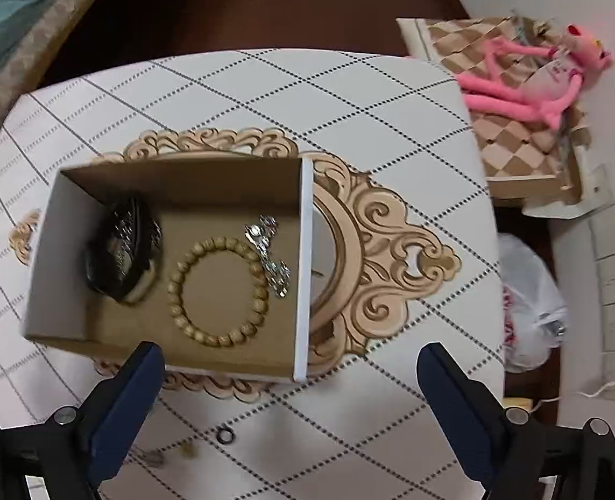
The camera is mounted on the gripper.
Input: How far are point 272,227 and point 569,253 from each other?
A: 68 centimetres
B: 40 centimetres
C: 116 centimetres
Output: A
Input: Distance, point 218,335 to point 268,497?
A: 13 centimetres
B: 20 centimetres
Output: A
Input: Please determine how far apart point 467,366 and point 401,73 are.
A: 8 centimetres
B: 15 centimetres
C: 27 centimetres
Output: C
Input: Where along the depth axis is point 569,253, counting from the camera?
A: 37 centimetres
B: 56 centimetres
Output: B
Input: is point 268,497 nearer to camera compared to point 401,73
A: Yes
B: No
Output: A
